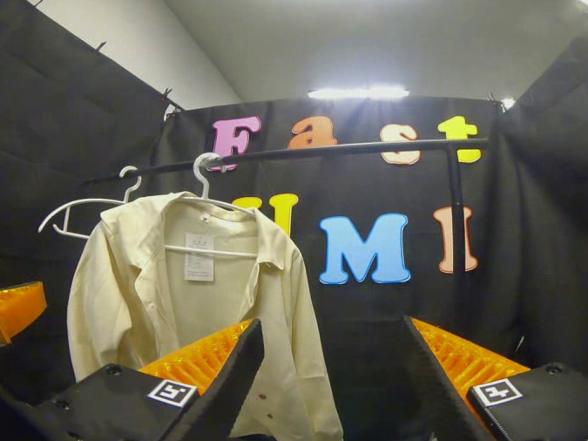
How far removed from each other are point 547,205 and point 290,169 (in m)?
1.042

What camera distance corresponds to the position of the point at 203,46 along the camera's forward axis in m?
2.099

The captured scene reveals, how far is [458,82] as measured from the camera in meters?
2.087

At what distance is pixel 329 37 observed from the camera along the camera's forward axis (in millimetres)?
1889

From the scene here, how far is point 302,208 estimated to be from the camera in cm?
111.4

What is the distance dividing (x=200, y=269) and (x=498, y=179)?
3.738 feet

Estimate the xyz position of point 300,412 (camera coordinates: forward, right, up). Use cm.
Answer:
(43.4, -0.5, -43.5)

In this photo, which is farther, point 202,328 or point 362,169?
point 362,169

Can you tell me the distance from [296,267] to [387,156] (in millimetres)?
804

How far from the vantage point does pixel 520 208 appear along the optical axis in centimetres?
82.1

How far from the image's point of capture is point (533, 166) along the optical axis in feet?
2.464

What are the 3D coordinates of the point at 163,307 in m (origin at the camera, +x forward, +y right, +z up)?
(0.381, -0.206, -0.152)

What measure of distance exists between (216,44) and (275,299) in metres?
2.651

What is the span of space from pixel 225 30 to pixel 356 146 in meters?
2.397

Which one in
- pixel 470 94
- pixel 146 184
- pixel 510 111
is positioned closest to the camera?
pixel 510 111

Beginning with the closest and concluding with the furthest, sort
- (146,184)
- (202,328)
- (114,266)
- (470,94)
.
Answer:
(114,266) < (202,328) < (146,184) < (470,94)

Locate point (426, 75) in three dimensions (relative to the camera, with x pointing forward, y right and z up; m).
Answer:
(2.125, 1.233, 1.587)

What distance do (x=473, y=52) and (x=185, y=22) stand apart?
2578 millimetres

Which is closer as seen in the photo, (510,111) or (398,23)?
(510,111)

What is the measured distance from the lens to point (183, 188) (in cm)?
123.6

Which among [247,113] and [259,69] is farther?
[259,69]

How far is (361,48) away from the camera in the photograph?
195.6 cm

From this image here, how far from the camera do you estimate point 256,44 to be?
2.041 m
